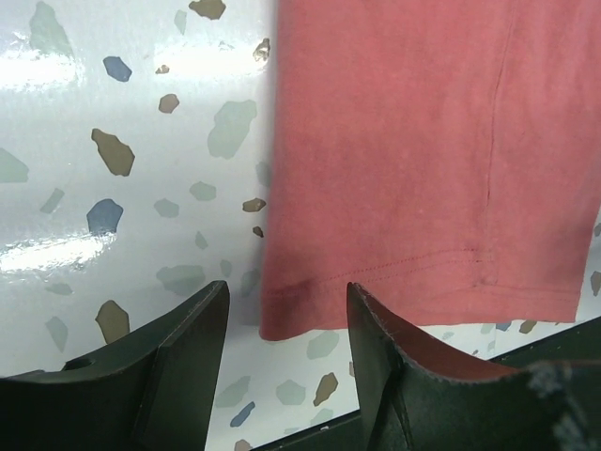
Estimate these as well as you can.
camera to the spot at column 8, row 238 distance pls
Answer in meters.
0.134 m

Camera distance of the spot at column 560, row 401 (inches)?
1.3 in

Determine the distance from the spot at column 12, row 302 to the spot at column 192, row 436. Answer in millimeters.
95 mm

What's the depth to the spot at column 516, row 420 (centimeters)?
3.8 cm

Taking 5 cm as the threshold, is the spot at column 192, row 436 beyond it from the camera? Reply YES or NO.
YES

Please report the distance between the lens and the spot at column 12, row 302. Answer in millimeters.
139 mm

